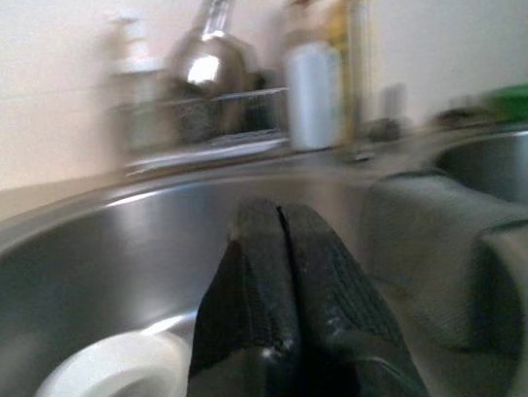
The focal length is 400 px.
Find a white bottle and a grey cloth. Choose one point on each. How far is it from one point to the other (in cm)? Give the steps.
White bottle: pixel (312, 64), depth ~ 47.8 cm
Grey cloth: pixel (424, 223), depth ~ 31.3 cm
Gap across the image ~ 18.4 cm
Depth gap = 47.8 - 31.3 = 16.5 cm
Straight-line distance = sqrt(gap across the image**2 + depth gap**2) = sqrt(18.4**2 + 16.5**2) = 24.7 cm
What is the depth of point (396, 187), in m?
0.359
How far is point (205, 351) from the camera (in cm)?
6.2
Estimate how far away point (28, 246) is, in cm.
34.3
